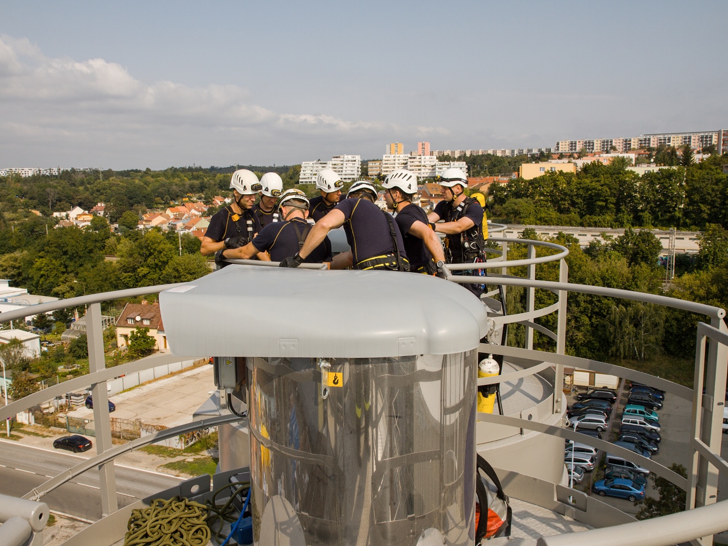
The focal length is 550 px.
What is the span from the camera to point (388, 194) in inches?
208

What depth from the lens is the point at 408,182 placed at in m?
5.24

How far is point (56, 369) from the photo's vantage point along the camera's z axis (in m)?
40.9

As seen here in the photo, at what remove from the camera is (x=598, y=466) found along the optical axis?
26074 millimetres

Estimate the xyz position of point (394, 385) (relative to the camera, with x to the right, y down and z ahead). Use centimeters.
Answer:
(12, 44, 215)

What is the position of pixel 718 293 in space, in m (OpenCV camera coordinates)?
(27.01, 1.56, 42.26)

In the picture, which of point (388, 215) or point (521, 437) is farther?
point (521, 437)

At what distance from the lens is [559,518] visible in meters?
4.16

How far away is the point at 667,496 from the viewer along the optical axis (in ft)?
64.1

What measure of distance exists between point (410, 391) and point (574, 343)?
44.5 metres

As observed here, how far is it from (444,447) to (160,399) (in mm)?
37221

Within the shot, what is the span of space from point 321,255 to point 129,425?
30468 mm

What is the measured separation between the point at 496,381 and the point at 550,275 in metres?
43.0

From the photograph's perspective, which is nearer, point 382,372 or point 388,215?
point 382,372

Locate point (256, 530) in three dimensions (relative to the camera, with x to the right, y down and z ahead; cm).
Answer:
(-49, 117, 252)

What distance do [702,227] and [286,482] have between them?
257 ft

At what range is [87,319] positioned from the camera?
3253mm

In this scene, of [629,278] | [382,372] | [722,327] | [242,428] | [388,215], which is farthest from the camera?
[629,278]

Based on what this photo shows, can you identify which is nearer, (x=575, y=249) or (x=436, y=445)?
(x=436, y=445)

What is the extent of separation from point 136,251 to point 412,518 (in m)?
76.5

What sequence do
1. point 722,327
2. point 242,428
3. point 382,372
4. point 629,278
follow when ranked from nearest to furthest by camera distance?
1. point 382,372
2. point 722,327
3. point 242,428
4. point 629,278

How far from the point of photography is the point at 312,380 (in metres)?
2.18

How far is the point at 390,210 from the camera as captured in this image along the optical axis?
633 centimetres
